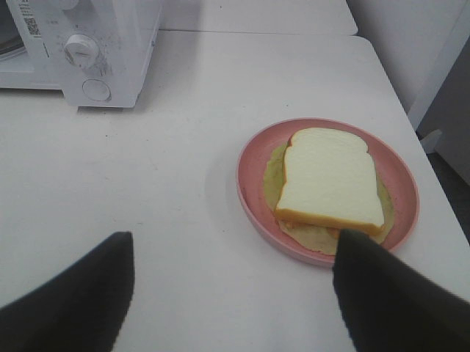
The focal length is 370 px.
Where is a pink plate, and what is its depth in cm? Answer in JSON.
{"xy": [395, 175], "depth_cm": 44.2}
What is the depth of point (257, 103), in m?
0.56
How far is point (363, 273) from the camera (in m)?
0.10
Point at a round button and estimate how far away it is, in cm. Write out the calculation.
Position in the image: (97, 91)
Opposite edges: (82, 90), (109, 90)
Size in the image = 109 − 82 = 27 px
Real size ≈ 3.7 cm
Depth = focal length × real size / size in the image = 370 × 3.7 / 27 = 50.7 cm
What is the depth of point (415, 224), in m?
0.39
